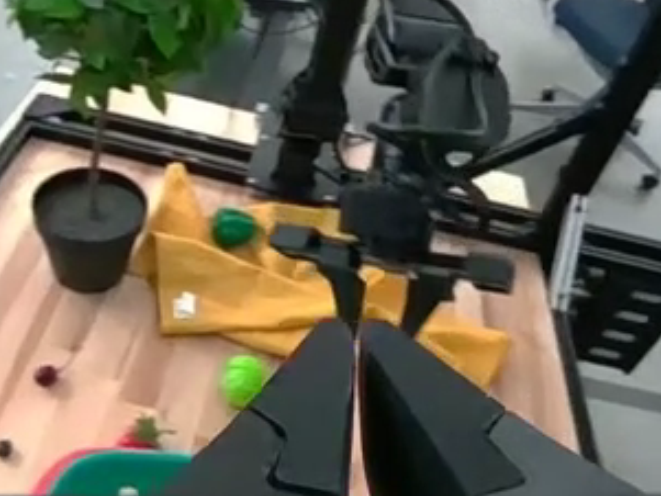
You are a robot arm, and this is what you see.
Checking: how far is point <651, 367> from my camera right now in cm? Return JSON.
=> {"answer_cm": 219.7}
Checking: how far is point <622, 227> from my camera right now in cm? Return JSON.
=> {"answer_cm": 270.0}
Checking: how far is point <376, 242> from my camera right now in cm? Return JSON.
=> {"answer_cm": 54.1}
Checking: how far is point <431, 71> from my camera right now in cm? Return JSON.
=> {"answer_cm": 53.2}
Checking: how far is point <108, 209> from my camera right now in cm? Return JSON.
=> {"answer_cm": 76.1}
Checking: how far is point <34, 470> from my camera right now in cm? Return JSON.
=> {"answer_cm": 62.0}
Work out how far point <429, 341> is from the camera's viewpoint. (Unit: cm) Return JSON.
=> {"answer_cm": 82.2}
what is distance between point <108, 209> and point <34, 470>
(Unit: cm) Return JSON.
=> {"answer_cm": 27.8}
